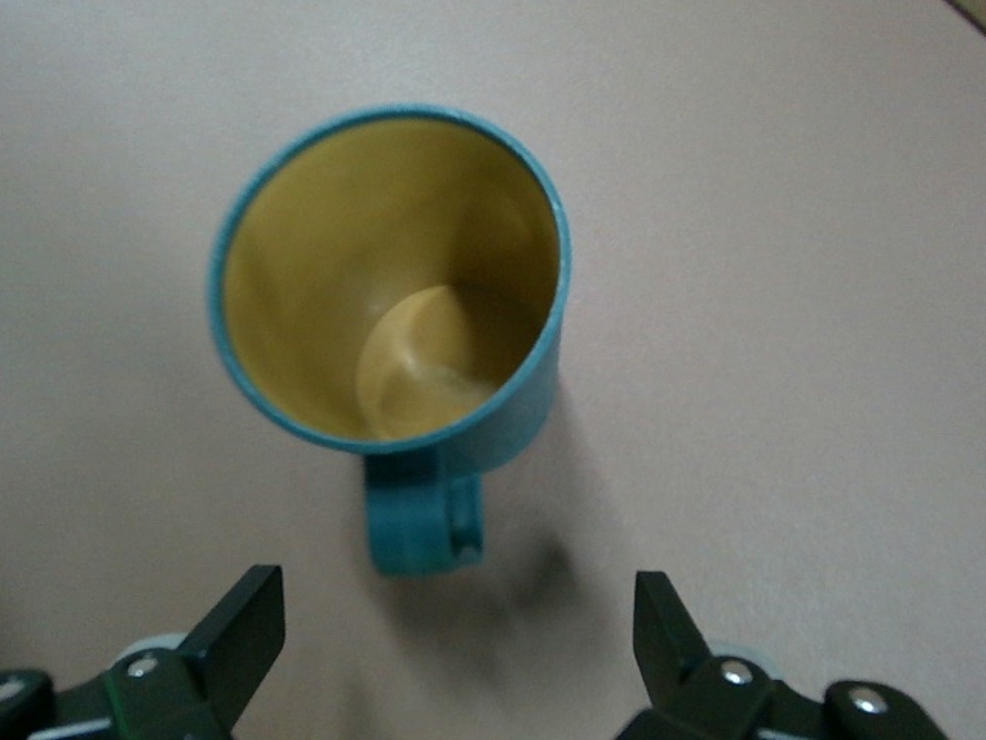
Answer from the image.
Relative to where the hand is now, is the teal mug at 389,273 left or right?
It's left for the teal mug at 389,273.
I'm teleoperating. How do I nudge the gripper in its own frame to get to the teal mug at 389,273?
Move the gripper 2.7 cm left, 9.4 cm up and 4.9 cm forward.
